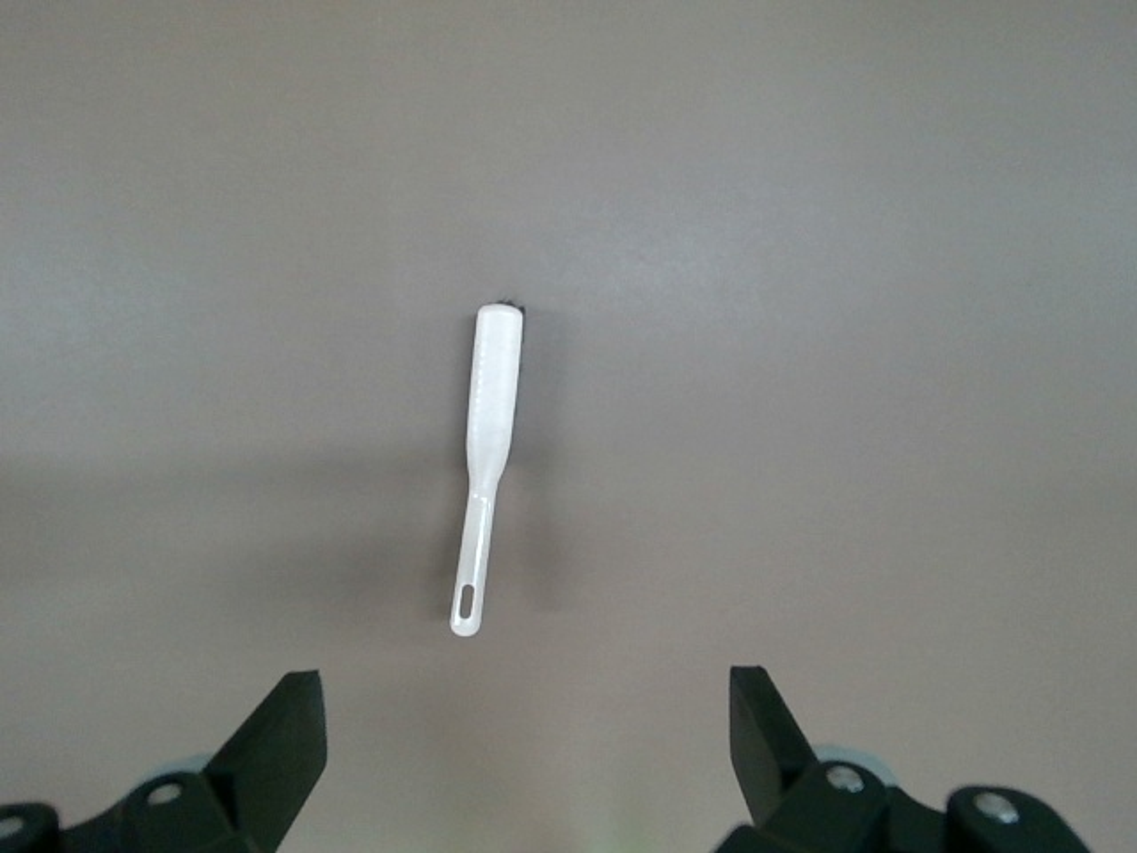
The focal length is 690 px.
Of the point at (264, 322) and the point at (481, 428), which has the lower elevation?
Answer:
The point at (264, 322).
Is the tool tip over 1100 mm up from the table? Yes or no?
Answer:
No.
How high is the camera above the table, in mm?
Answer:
About 625 mm.
